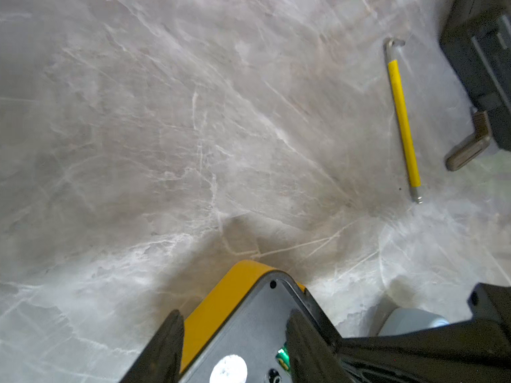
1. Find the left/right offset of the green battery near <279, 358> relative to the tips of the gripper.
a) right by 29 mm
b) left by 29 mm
a) right by 29 mm
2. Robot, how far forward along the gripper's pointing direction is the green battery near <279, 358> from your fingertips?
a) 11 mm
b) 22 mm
b) 22 mm
